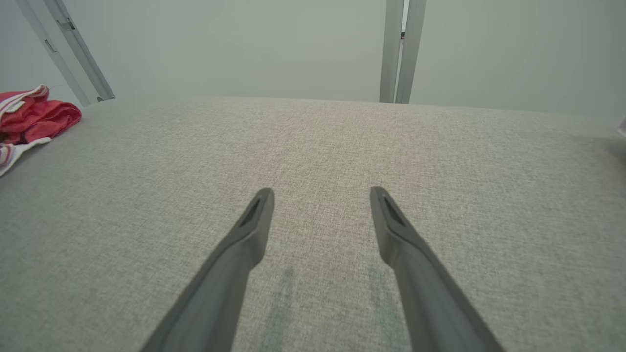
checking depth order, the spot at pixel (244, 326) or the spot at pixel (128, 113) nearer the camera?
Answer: spot at pixel (244, 326)
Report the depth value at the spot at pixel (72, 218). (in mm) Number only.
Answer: 187
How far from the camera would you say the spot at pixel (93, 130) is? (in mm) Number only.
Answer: 322
